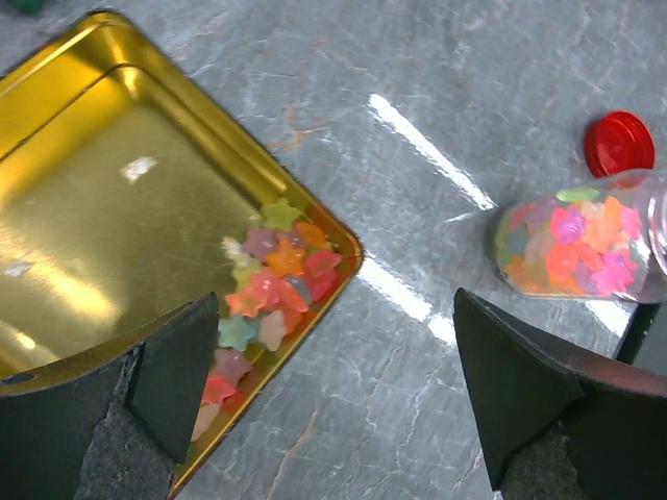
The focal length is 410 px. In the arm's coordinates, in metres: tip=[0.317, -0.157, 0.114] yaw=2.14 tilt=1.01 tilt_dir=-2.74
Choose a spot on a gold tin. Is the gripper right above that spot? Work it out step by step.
Gold tin: pixel (94, 198)
Where the gripper would land: (298, 300)
Error right in the picture ~ -0.109 m
Error up in the picture ~ 0.054 m
Picture right, in the arm's axes = (cos(yaw), sin(yaw)) = (cos(2.14), sin(2.14)) = (-0.539, 0.842)
Picture up, in the arm's axes = (-sin(yaw), cos(yaw)) = (-0.842, -0.539)
Move = error right * picture right + error up * picture up = -0.109 * (-0.539, 0.842) + 0.054 * (-0.842, -0.539) = (0.013, -0.121) m
New position = tip + move = (0.317, -0.157) + (0.013, -0.121) = (0.330, -0.278) m
Length of the move = sqrt(0.013**2 + (-0.121)**2) = 0.122 m
Lined up (within 0.02 m)? 0.122 >= 0.02, so no
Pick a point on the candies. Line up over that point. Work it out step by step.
Candies: pixel (269, 292)
Where the gripper would land: (298, 300)
Error right in the picture ~ -0.015 m
Error up in the picture ~ 0.005 m
Picture right, in the arm's axes = (cos(yaw), sin(yaw)) = (cos(2.14), sin(2.14)) = (-0.539, 0.842)
Picture up, in the arm's axes = (-sin(yaw), cos(yaw)) = (-0.842, -0.539)
Move = error right * picture right + error up * picture up = -0.015 * (-0.539, 0.842) + 0.005 * (-0.842, -0.539) = (0.004, -0.015) m
New position = tip + move = (0.317, -0.157) + (0.004, -0.015) = (0.321, -0.172) m
Length of the move = sqrt(0.004**2 + (-0.015)**2) = 0.016 m
Lined up to begin with (within 0.02 m)? 0.016 < 0.02, so yes
